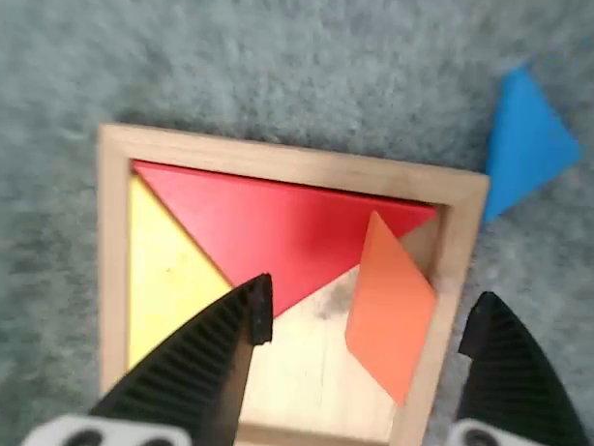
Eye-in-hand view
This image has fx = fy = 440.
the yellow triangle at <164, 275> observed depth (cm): 15
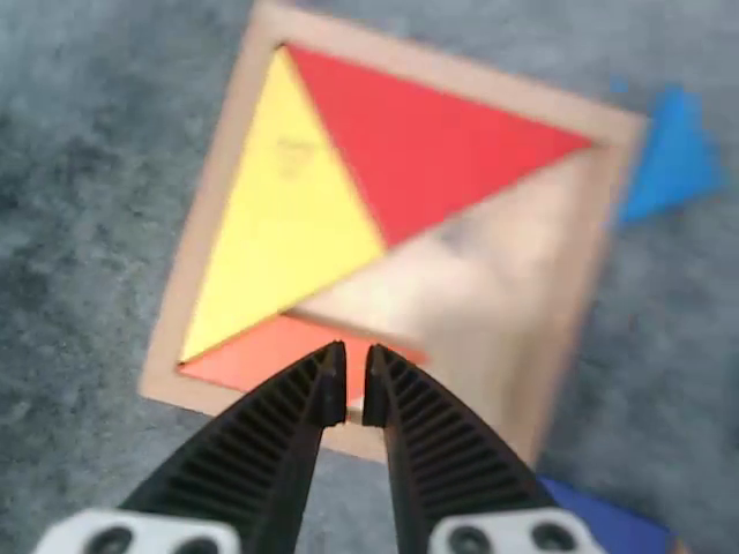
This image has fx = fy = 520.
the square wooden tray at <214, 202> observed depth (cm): 16
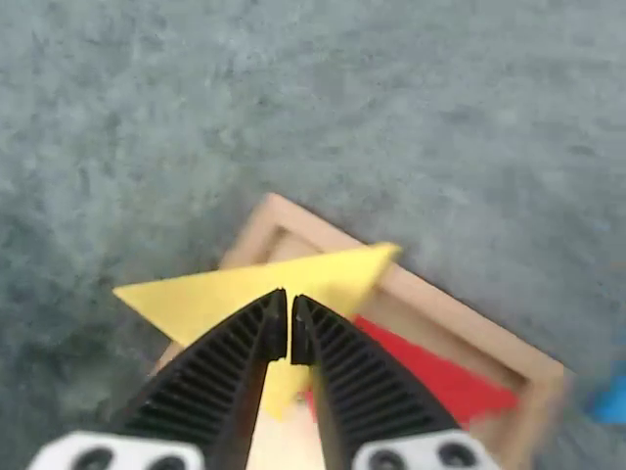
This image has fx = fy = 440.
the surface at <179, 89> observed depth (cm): 19
